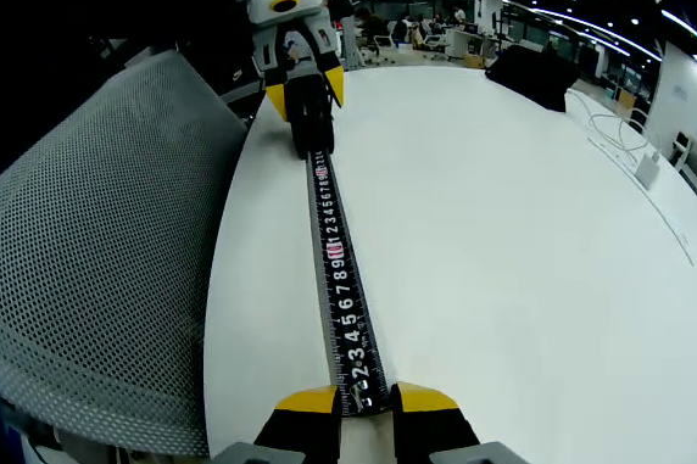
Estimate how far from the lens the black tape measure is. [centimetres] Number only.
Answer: 13.7
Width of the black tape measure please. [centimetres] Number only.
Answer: 2.7
